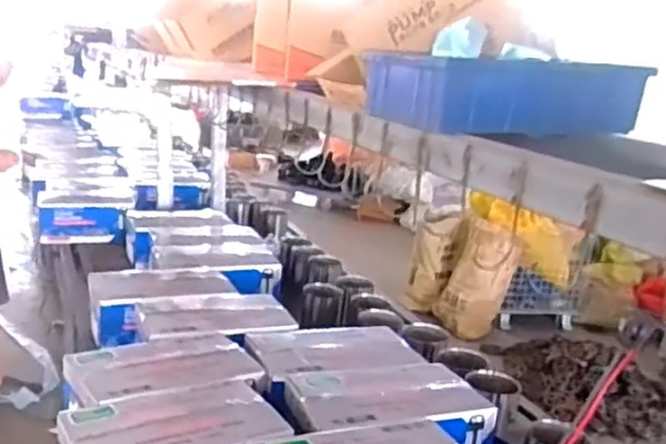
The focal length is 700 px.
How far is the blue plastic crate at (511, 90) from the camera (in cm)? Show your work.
Edges: (364, 87), (642, 99)
True span: about 42.9 cm
Span in the image = sqrt((642 - 364)^2 + (99 - 87)^2) = 278 px
Depth = focal length * true span / span in the image = 700 * 42.9 / 278 = 108.0 cm
